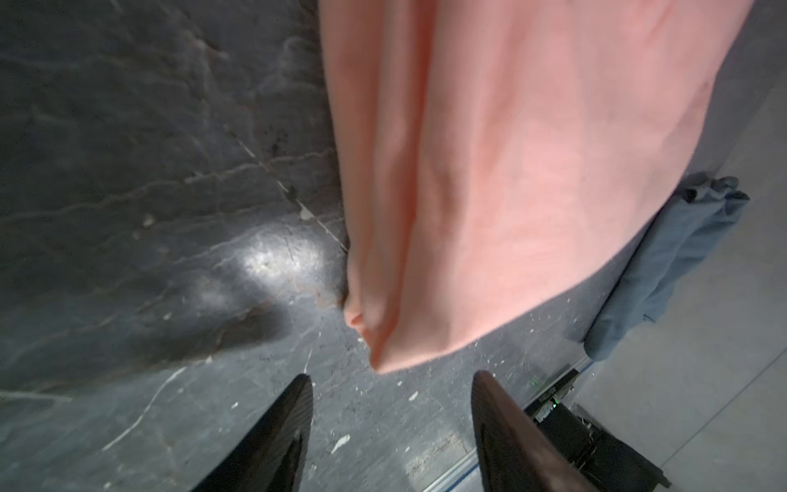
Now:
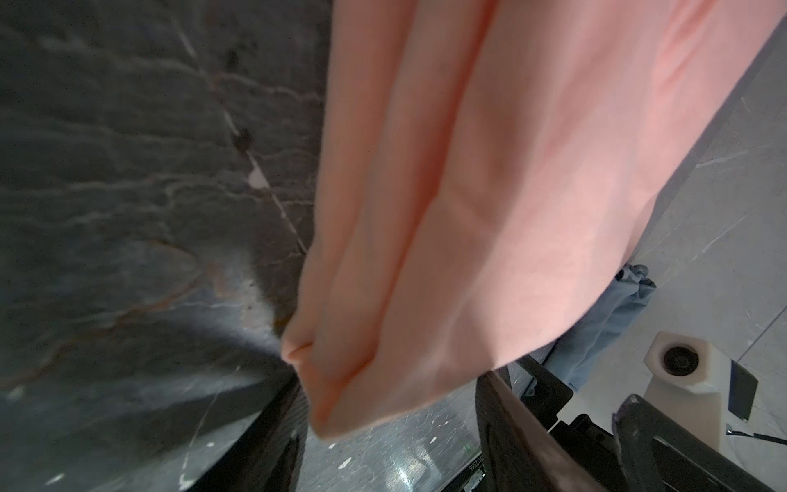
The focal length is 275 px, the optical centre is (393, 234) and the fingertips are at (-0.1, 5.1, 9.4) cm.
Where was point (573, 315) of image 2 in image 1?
[588, 261]
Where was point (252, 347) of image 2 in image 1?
[326, 320]
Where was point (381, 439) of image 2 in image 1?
[441, 377]
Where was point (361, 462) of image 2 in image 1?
[428, 395]
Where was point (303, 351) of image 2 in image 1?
[358, 320]
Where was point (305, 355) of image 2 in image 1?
[360, 322]
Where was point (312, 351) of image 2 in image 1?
[363, 320]
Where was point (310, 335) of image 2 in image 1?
[359, 309]
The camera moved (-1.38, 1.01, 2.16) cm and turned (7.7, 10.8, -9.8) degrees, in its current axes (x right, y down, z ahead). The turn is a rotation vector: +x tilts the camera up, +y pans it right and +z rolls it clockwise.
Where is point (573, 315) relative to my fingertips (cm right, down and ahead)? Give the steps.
In image 1: (588, 261)
Lens distortion: small
Without the rotation = (588, 261) rotated by (-7.7, -10.8, 9.8) degrees = (513, 321)
Disparity in x = 513 - 573 = -60 px
Pixels from centre = 513 - 393 = 120 px
Depth = (focal length × move right - pixels from centre × move ahead) / disparity = (275 × (-1.38) - 120 × 2.16) / (-60) = (-379.5 - 259.2) / (-60) = -638.7 / (-60) = 10.6 cm
Right of the camera ≈ 7.0 cm
Down from the camera ≈ 2.9 cm
Offset = (right, down, depth) - fingertips = (7.0, 2.9, 10.6) - (-0.1, 5.1, 9.4) = (7.1, -2.2, 1.2) cm
Would the fingertips close on that exact spot? no
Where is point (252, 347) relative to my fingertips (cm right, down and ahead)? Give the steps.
In image 1: (326, 320)
Lens distortion: small
Without the rotation = (326, 320) rotated by (-7.7, -10.8, 9.8) degrees = (243, 351)
Disparity in x = 243 - 252 = -9 px, too small to triangulate
Depth ≈ 7.5 cm
Right of the camera ≈ -3.9 cm
Down from the camera ≈ 2.9 cm
Offset = (right, down, depth) - fingertips = (-3.9, 2.9, 7.5) - (-0.1, 5.1, 9.4) = (-3.8, -2.2, -1.9) cm
Would the fingertips close on that exact spot? no
